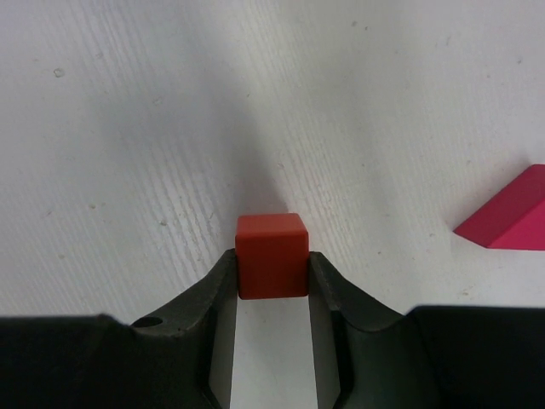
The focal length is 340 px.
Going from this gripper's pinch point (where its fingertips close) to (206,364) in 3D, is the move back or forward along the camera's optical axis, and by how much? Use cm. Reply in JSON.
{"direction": "back", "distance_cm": 7.3}

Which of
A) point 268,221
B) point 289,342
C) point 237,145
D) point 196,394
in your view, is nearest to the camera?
point 196,394

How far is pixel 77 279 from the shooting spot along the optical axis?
17.4cm

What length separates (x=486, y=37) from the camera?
0.16 metres

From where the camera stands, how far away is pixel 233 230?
175 mm

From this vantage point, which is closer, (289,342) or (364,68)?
(364,68)

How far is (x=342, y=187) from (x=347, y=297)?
0.09 meters

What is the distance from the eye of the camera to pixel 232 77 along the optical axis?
15.9cm

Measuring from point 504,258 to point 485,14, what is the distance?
130mm

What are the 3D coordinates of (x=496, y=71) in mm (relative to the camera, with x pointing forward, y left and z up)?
(167, -110, 70)

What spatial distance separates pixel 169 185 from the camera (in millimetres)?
168

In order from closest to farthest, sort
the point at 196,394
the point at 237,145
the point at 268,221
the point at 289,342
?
the point at 196,394 < the point at 268,221 < the point at 237,145 < the point at 289,342

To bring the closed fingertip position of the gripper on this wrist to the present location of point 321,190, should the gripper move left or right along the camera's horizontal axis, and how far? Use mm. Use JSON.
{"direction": "right", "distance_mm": 23}

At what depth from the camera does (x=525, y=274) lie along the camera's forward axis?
194 millimetres

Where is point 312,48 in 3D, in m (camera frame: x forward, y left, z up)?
(0.159, -0.016, 0.077)

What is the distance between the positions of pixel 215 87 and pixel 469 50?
126 millimetres

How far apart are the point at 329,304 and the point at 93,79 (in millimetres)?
149

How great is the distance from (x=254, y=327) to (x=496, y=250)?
14.4 cm

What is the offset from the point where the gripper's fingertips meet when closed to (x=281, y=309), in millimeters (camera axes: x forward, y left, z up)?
(37, -3, -38)

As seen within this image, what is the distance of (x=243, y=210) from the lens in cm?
17.3

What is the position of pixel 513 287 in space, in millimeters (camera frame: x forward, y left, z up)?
(195, -137, -46)

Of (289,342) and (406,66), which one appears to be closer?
(406,66)

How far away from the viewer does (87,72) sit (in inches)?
6.10

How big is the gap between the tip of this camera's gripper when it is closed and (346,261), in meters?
0.05

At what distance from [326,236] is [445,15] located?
4.84 inches

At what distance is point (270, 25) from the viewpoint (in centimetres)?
15.6
